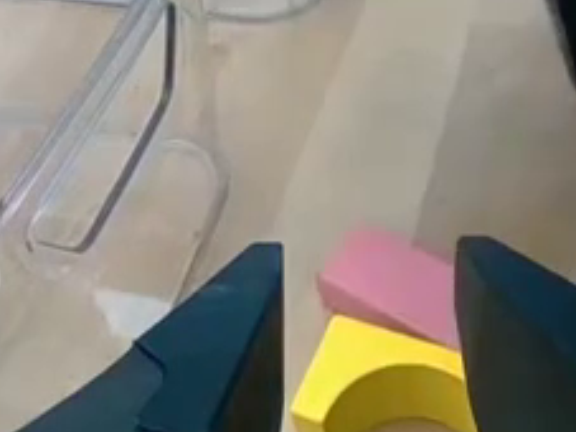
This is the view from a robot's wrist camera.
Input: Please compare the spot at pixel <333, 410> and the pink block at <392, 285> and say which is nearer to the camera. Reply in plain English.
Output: Going with the spot at pixel <333, 410>.
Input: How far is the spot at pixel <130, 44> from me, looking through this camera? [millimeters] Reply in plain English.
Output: Depth: 184 millimetres.
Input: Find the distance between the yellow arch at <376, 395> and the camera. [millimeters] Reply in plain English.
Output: Around 210 millimetres.
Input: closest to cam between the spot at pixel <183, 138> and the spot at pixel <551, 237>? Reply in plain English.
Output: Closer: the spot at pixel <551, 237>
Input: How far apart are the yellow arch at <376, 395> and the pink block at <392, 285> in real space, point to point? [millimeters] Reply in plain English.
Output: roughly 34 millimetres
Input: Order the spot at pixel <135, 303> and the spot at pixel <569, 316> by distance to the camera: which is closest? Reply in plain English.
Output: the spot at pixel <569, 316>
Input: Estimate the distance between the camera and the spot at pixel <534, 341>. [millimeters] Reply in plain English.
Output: It's 80 millimetres away.
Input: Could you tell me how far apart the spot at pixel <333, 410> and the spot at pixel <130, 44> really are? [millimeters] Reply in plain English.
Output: That's roughly 98 millimetres.
